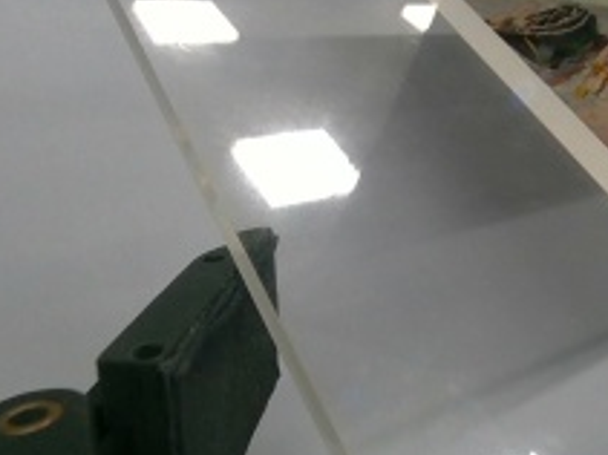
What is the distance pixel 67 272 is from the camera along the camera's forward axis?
5.77 inches

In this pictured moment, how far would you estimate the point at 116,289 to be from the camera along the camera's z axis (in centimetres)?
14.7

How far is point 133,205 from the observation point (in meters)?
0.161

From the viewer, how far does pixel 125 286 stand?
5.81 inches

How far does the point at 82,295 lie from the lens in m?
0.144

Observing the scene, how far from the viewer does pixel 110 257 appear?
15.1 cm

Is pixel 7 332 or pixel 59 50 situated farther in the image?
pixel 59 50

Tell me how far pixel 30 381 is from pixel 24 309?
16 millimetres

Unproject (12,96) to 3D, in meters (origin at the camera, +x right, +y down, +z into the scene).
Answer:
(-0.071, -0.033, 0.172)

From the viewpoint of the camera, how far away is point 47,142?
0.166m

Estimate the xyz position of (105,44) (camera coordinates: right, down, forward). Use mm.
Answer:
(-55, -52, 192)

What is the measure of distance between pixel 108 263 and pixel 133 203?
0.018 meters

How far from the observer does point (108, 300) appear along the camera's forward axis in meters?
0.145

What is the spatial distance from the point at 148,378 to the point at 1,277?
89mm

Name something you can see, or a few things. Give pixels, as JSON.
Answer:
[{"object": "clear panel", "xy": [416, 197]}]
